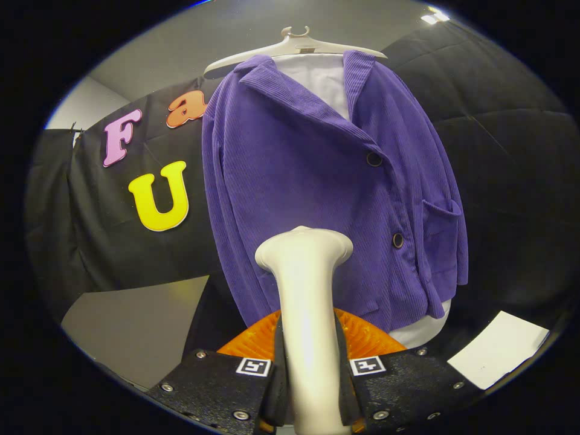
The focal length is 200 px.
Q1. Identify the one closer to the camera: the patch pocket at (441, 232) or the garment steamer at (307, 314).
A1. The garment steamer.

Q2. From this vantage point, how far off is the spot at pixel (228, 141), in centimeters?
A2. 22.2 centimeters.

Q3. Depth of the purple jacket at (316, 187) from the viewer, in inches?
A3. 9.2 inches.

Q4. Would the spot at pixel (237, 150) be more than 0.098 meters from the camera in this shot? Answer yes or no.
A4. Yes.

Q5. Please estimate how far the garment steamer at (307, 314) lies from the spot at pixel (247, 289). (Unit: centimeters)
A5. 17.4 centimeters.

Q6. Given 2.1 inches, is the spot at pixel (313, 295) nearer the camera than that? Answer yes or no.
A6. No.

